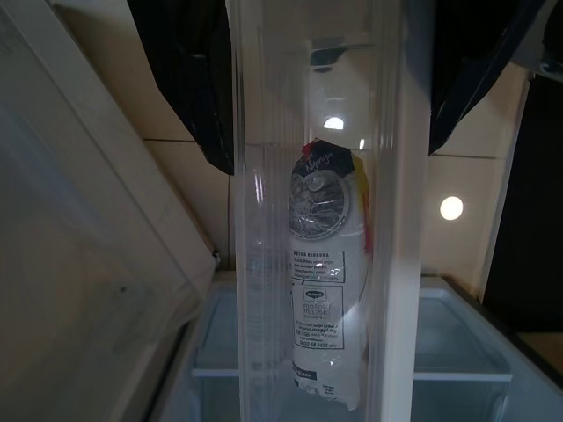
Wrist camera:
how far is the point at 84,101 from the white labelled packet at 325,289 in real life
Approx. 21.0 inches.

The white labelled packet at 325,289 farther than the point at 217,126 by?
Approx. 1.3 inches.

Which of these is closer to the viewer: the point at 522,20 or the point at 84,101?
The point at 522,20.

